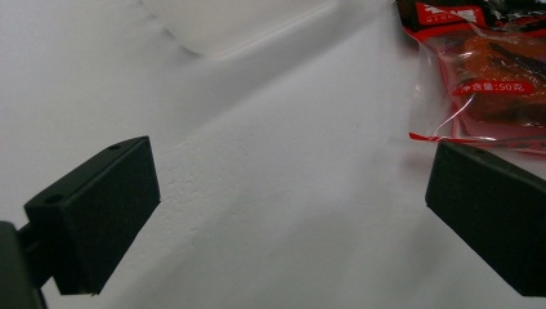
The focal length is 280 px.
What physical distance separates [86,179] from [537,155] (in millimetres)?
188

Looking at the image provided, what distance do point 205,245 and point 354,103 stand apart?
109 mm

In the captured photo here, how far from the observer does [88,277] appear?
60 millimetres

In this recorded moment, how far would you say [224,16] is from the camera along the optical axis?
0.532ft

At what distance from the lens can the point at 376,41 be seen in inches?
7.35

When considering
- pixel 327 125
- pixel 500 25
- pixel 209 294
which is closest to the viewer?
pixel 209 294

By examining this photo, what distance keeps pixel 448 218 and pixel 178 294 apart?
0.332 feet

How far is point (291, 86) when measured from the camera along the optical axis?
0.551 feet

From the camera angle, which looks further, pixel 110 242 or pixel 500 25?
pixel 500 25

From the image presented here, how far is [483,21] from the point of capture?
0.586 feet

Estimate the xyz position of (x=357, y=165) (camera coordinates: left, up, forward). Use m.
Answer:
(-0.042, -0.005, 0.139)

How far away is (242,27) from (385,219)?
139 mm

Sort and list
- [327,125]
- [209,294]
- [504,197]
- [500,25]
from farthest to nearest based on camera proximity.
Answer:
1. [500,25]
2. [327,125]
3. [209,294]
4. [504,197]

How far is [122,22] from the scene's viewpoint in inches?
8.27

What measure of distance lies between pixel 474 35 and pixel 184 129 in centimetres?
17.3

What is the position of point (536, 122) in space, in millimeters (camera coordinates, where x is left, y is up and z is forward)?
(-122, 15, 129)

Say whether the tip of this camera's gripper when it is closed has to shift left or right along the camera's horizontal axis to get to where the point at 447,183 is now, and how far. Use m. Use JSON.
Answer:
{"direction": "right", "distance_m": 0.039}

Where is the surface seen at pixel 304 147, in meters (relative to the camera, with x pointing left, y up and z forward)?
(-0.016, 0.004, 0.145)

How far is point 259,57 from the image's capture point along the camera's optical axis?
0.18 m

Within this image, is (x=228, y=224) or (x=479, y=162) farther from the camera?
(x=228, y=224)

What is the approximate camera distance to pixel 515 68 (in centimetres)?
13.5

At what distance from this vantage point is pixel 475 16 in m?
0.18

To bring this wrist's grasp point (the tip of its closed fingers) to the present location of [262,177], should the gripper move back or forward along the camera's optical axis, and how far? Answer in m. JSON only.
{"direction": "forward", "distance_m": 0.026}

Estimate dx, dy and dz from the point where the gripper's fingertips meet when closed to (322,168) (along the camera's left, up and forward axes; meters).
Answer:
(-0.015, -0.005, 0.027)

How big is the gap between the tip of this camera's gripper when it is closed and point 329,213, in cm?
3.2

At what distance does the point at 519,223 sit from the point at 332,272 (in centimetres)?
6.9

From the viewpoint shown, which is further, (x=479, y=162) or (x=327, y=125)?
(x=327, y=125)
